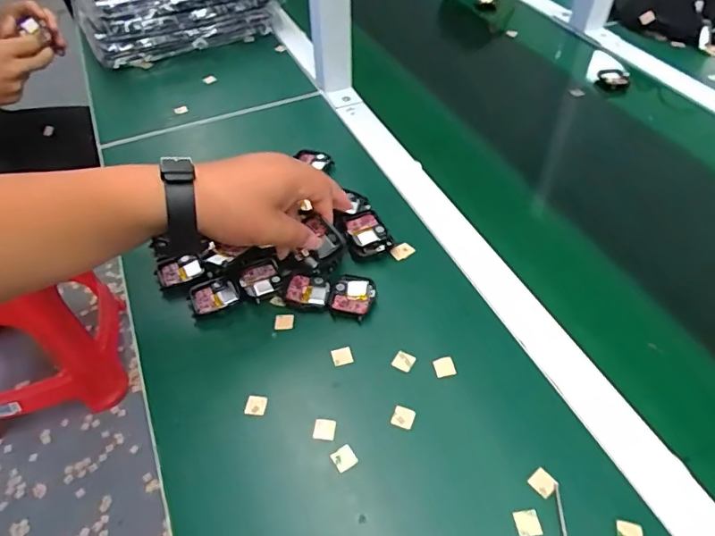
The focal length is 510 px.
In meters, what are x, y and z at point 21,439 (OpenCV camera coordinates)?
(-0.751, 0.384, 1.139)

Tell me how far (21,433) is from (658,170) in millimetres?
1459

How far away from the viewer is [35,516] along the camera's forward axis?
103.1 centimetres

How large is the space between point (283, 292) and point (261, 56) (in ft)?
1.633

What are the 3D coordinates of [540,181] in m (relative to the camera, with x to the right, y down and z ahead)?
(0.387, -0.183, 1.082)

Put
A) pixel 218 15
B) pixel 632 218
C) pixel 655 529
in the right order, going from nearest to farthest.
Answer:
pixel 655 529
pixel 218 15
pixel 632 218

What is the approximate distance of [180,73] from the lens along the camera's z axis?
0.772 metres

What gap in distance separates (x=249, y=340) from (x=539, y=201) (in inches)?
33.32

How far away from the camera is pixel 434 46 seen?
1.160 meters

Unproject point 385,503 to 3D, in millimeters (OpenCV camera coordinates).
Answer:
(19, 161, 350)

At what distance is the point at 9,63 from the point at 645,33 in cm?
94.2

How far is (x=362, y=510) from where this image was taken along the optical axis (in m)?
0.347

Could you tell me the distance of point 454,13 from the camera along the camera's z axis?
111.7 cm

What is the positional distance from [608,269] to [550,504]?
34.94 inches

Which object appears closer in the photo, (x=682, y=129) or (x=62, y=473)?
(x=682, y=129)

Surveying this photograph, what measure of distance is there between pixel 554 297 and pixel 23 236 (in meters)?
1.079

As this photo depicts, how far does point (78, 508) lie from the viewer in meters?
1.041

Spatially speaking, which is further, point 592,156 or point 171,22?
point 592,156

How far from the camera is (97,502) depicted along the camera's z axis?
1.045m

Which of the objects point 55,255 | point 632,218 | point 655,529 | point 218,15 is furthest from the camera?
point 632,218

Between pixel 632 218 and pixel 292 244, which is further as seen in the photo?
pixel 632 218

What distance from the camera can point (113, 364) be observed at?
1.163m

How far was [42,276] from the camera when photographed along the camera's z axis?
1.279ft
